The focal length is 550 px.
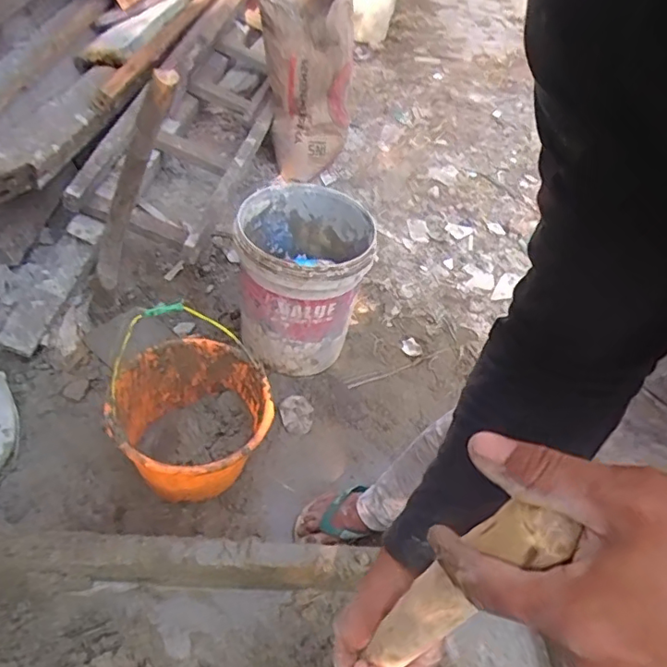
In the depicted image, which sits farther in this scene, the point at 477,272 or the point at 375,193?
the point at 375,193

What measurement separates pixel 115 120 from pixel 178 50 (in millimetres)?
555

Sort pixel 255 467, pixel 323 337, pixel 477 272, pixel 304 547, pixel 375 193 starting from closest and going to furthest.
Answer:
pixel 304 547 < pixel 255 467 < pixel 323 337 < pixel 477 272 < pixel 375 193

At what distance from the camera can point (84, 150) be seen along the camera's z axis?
157.6 cm

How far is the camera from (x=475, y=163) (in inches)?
90.20

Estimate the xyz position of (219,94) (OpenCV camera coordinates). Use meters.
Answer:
(-0.448, -0.938, 2.174)

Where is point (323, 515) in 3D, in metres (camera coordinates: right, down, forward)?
(-0.019, 0.356, 1.079)

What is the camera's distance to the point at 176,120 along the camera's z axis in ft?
6.065

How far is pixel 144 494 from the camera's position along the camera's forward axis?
1077 mm

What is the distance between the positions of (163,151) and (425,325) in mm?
996

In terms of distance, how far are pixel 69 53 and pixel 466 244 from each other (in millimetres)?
1432

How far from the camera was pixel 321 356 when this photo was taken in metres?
1.344

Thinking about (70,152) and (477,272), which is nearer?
(70,152)

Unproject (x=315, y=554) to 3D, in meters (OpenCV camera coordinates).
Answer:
(-0.030, 0.371, 0.928)

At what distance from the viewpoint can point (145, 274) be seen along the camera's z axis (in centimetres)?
151.4

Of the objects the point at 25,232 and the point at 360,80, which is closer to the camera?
the point at 25,232

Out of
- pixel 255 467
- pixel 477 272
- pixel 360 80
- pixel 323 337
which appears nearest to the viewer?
pixel 255 467

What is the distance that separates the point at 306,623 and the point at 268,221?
86.2 centimetres

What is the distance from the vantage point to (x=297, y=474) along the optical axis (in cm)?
116.7

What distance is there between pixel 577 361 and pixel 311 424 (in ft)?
3.084

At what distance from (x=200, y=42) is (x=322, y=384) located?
1.587m

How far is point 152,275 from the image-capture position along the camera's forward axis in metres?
1.526

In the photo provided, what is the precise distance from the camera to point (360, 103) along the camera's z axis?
256.6 cm
